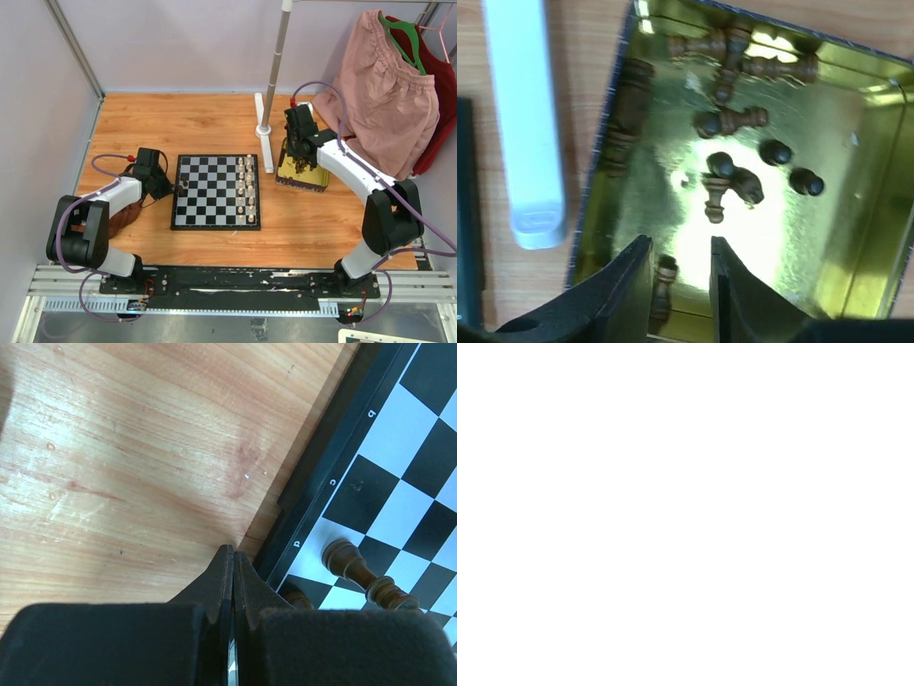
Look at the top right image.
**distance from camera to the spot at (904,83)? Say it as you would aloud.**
Twenty-five centimetres

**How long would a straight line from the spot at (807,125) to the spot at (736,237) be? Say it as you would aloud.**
Eight centimetres

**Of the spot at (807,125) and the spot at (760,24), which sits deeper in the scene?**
The spot at (807,125)

